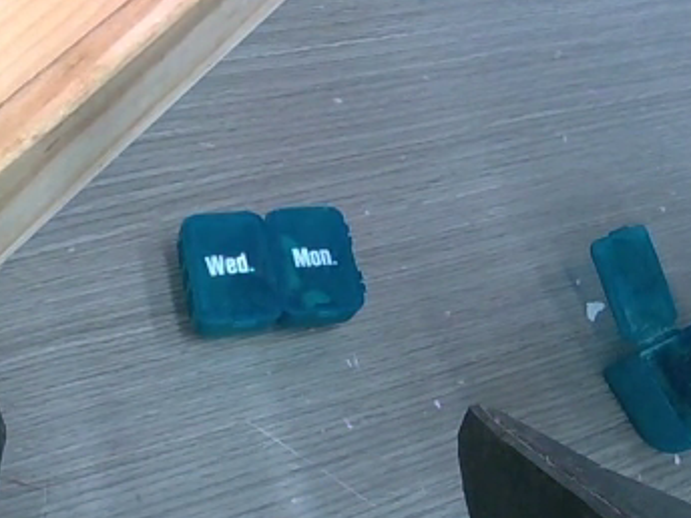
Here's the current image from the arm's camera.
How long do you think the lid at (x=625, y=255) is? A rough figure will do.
4 cm
